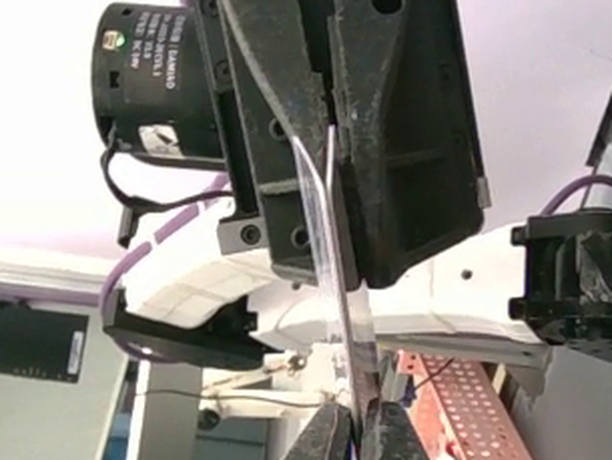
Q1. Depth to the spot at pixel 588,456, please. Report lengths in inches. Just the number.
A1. 29.0

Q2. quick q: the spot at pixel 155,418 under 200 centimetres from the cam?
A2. Yes

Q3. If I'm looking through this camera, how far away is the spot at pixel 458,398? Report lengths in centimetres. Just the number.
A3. 94.5

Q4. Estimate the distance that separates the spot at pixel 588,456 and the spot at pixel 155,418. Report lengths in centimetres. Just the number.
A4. 56.3

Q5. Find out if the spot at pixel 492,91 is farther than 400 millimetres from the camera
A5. Yes

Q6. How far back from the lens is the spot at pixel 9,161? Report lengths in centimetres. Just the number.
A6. 82.8

